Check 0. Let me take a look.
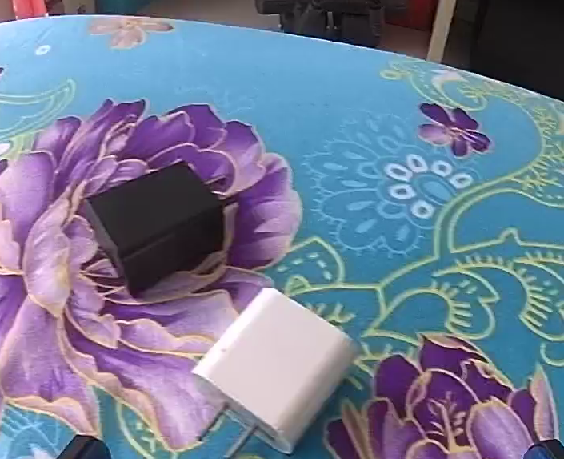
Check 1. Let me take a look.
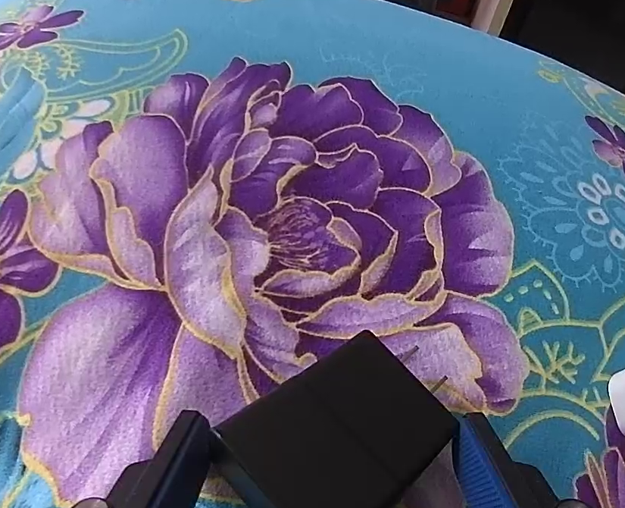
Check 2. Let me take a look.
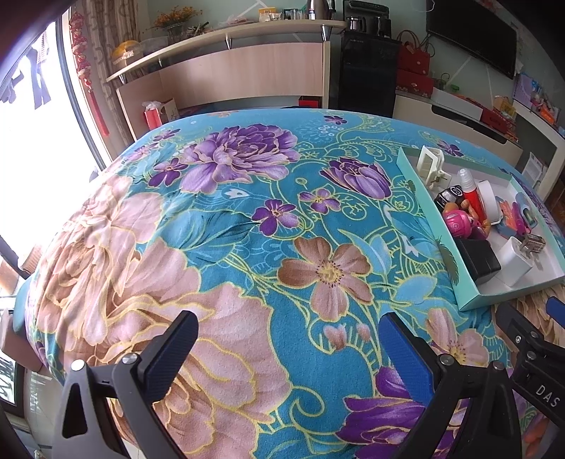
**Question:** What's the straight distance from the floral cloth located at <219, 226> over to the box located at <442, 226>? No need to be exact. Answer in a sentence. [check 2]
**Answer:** The floral cloth located at <219, 226> and the box located at <442, 226> sit about 21 centimetres from each other.

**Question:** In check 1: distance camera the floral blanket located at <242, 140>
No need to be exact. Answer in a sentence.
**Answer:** The distance between the lens and the floral blanket located at <242, 140> is 19 centimetres.

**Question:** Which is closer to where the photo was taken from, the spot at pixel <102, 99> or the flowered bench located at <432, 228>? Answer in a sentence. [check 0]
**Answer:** Of the spot at pixel <102, 99> and the flowered bench located at <432, 228>, the lower depth value goes to the flowered bench located at <432, 228>.

